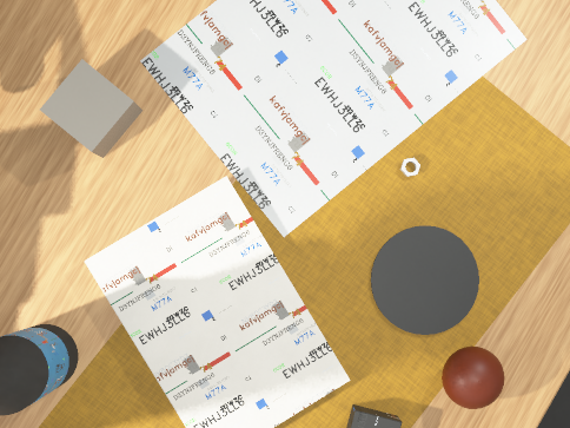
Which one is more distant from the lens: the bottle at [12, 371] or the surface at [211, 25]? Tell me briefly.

The more distant is the surface at [211, 25].

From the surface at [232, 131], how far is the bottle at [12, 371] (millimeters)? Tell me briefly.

About 305 mm apart.

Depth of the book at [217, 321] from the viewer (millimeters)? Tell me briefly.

Depth: 880 mm.

